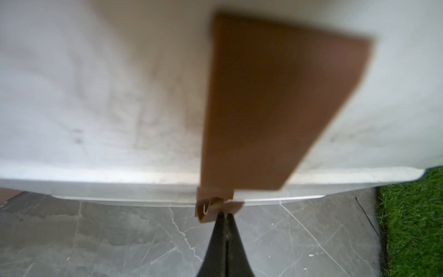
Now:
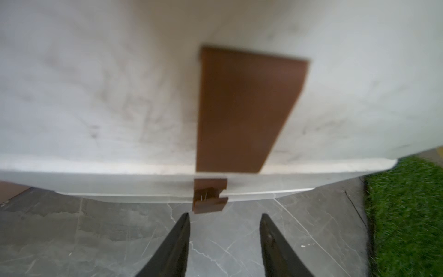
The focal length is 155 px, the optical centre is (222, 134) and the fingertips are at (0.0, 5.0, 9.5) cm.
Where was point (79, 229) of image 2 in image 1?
[78, 233]
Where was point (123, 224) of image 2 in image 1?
[123, 228]
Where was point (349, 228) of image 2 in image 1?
[360, 237]
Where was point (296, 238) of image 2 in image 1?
[304, 246]
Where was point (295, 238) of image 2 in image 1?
[302, 247]
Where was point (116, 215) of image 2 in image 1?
[116, 218]
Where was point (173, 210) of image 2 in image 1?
[174, 214]
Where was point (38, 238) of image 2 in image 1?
[36, 240]
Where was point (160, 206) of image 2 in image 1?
[162, 209]
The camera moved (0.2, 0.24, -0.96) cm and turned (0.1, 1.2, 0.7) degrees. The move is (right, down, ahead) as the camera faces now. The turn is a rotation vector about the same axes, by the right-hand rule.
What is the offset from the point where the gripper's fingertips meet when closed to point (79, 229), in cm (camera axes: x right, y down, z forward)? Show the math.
Same point in image 1: (78, 233)
Lens distortion: small
Without the rotation = (78, 233) rotated by (-0.1, -1.2, -0.7) degrees = (73, 237)
Disparity in y = 237 - 229 = 8 px, too small to triangulate
Depth by eye ~ 18.0 cm
Right of the camera ~ -16.7 cm
Down from the camera ~ 10.4 cm
From the fingertips = (right, down, depth) - fingertips = (-16.7, 10.4, 18.0) - (0.0, 5.0, 9.5) = (-16.7, 5.4, 8.5) cm
If I closed now, would that point be between the fingertips? no
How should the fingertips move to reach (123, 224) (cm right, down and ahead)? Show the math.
Same point in image 1: (123, 228)
Lens distortion: small
Without the rotation = (123, 228) rotated by (-0.1, -1.2, -0.7) degrees = (119, 231)
Disparity in y = 231 - 224 = 7 px, too small to triangulate
Depth by eye ~ 18.9 cm
Right of the camera ~ -12.1 cm
Down from the camera ~ 10.3 cm
From the fingertips = (right, down, depth) - fingertips = (-12.1, 10.3, 18.9) - (0.0, 5.0, 9.5) = (-12.1, 5.3, 9.4) cm
If I closed now, would that point be between the fingertips? no
